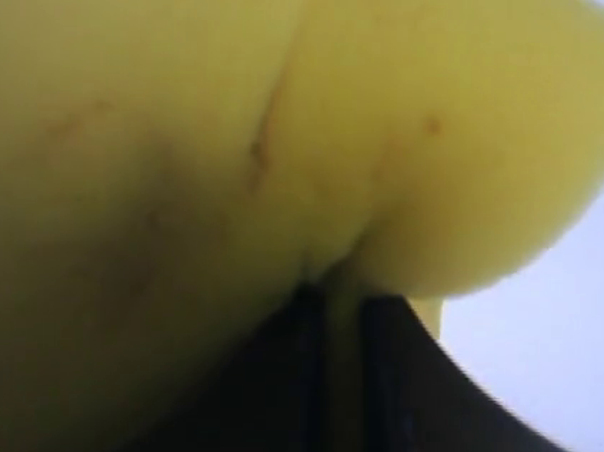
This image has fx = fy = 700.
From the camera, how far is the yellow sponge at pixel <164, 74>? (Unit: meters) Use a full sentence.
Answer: The camera is separated from the yellow sponge at pixel <164, 74> by 0.128 meters.
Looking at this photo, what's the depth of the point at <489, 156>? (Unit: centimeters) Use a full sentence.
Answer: From the viewpoint of this photo, the point at <489, 156> is 14.0 centimeters away.
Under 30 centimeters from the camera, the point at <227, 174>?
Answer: Yes
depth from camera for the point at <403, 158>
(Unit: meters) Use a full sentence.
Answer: The point at <403, 158> lies at roughly 0.134 meters from the camera.
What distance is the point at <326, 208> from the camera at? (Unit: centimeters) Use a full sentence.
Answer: The point at <326, 208> sits 13.1 centimeters from the camera.
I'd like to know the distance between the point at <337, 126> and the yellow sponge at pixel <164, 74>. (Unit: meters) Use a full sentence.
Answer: The point at <337, 126> and the yellow sponge at pixel <164, 74> sit about 0.033 meters from each other.
